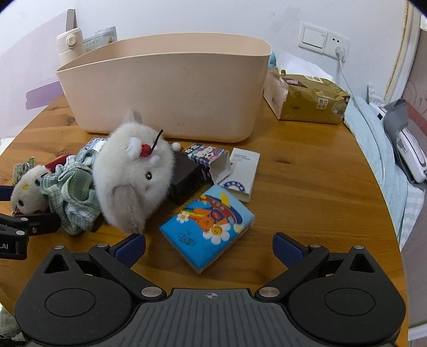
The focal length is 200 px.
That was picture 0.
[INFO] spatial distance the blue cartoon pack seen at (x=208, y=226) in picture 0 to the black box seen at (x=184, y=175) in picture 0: 51 mm
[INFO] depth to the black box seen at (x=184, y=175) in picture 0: 174 mm
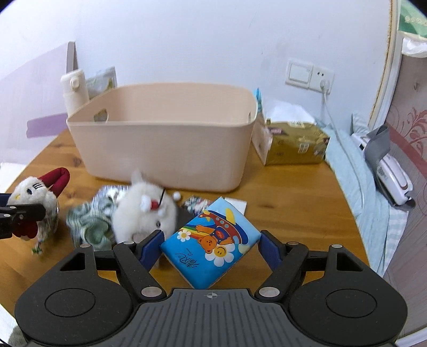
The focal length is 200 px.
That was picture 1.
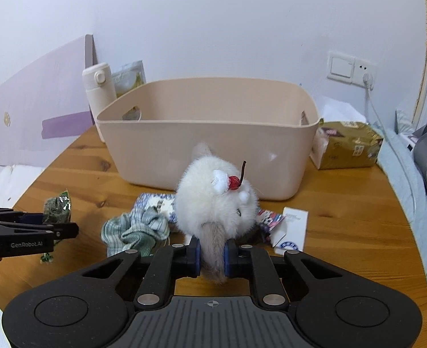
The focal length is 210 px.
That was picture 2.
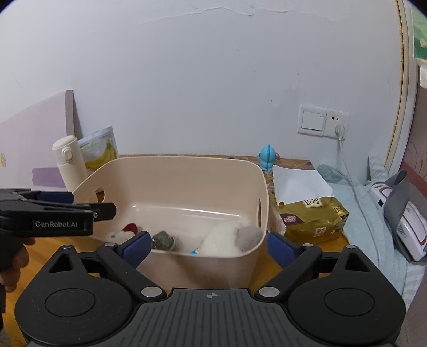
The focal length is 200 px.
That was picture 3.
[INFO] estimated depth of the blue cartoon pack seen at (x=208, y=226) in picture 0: 152 mm
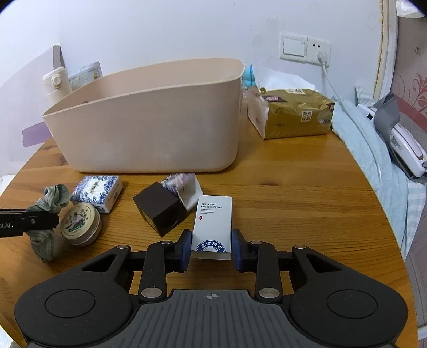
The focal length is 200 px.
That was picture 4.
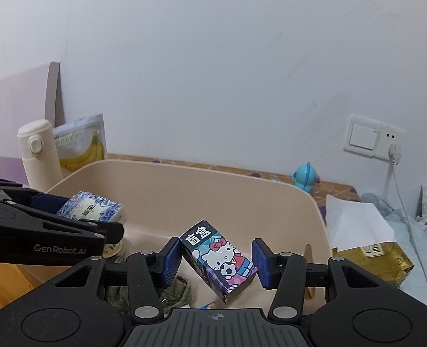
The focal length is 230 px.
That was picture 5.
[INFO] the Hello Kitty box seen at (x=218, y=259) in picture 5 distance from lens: 120 mm
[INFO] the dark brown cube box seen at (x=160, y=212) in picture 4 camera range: 176 mm
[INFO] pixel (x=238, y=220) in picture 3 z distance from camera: 372 mm
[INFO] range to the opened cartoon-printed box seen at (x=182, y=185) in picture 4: 196 mm
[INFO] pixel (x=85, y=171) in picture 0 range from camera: 155 mm
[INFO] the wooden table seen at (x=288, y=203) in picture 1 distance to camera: 293 mm
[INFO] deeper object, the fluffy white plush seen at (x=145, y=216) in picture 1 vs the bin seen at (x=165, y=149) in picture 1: the bin
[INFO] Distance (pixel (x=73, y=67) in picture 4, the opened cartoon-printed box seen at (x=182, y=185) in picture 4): 754 mm
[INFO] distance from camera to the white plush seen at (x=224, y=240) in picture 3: 218 mm
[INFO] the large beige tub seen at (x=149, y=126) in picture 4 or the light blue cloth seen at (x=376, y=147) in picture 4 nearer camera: the large beige tub
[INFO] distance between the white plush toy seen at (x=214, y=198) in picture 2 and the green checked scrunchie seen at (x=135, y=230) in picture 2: 107 mm
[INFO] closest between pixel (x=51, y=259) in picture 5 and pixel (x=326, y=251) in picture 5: pixel (x=51, y=259) in picture 5
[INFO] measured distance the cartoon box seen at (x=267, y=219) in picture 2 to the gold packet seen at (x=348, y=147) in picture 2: 204 mm
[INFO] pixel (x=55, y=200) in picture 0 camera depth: 142 mm
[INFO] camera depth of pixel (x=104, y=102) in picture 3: 576 mm
